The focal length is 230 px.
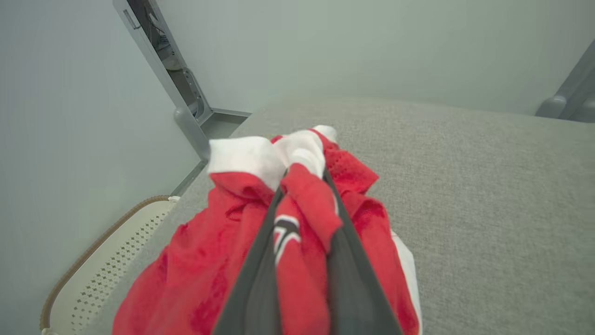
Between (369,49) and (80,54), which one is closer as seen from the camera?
(80,54)

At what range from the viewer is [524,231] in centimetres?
15.3

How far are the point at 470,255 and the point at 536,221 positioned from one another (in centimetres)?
6.0

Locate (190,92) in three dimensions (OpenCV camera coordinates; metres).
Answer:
(-0.387, -0.247, 0.819)

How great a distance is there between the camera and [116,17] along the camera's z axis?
392 mm

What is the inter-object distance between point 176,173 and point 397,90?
1.960ft

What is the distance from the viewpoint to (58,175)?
356mm

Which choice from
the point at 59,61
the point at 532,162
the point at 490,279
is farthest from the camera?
the point at 59,61

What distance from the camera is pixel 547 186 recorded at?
17.3 centimetres

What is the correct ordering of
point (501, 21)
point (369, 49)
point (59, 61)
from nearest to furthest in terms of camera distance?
point (59, 61) < point (501, 21) < point (369, 49)

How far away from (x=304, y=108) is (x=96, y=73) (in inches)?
14.71

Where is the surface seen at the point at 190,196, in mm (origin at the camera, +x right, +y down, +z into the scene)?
(-114, 39, 240)

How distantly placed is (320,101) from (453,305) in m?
0.268

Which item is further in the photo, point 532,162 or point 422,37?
point 422,37

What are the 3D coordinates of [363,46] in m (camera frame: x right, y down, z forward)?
(0.150, -0.256, 0.506)

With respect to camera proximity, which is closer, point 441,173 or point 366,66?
point 441,173

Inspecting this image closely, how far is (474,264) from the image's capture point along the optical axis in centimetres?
14.4

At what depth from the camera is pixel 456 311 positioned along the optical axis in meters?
0.129

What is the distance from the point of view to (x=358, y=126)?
0.262m

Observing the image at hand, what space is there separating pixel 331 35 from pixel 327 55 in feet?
0.162

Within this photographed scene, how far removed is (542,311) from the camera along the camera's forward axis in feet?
0.396

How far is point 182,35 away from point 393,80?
23.93 inches

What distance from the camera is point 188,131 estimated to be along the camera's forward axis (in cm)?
58.9
